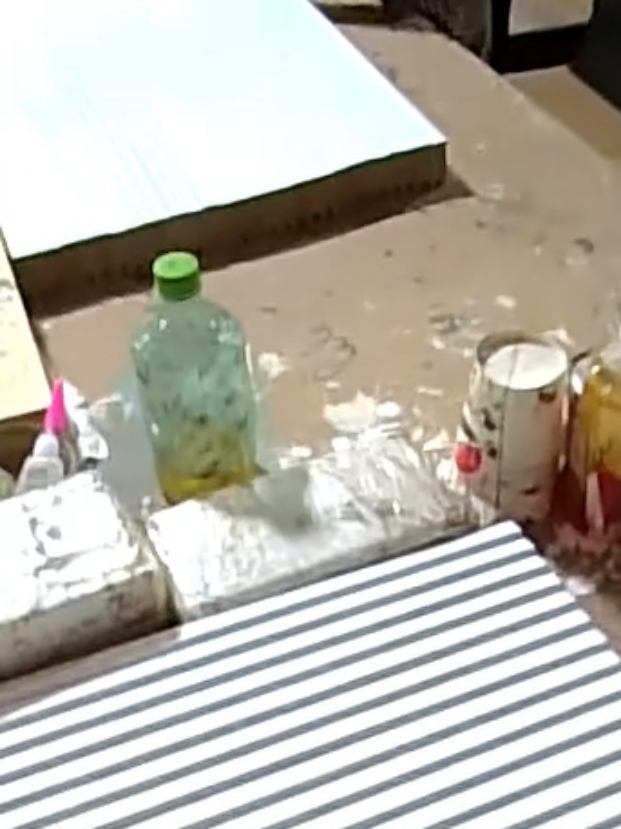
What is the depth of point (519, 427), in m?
0.755
